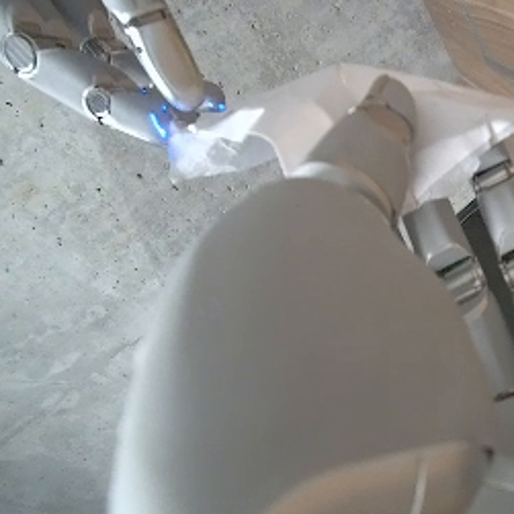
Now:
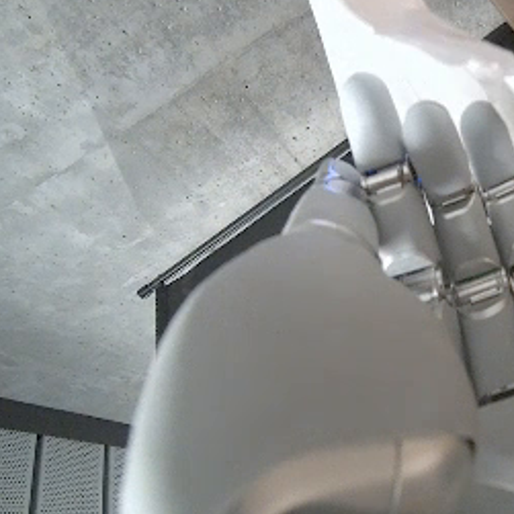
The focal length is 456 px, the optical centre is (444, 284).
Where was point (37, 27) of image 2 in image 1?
[122, 226]
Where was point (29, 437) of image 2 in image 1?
out of view
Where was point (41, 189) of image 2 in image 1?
[116, 360]
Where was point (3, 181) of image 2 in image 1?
[85, 356]
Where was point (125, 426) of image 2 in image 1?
out of view
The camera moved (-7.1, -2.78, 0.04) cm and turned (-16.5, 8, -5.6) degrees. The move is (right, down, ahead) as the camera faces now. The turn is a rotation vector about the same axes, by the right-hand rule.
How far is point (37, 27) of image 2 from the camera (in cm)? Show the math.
In image 1: (122, 226)
Lens distortion: small, but non-square pixels can throw off triangulation
Depth ≈ 68.9 cm
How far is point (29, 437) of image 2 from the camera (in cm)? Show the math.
In image 1: out of view, so can't triangulate
Depth ≈ 122.7 cm
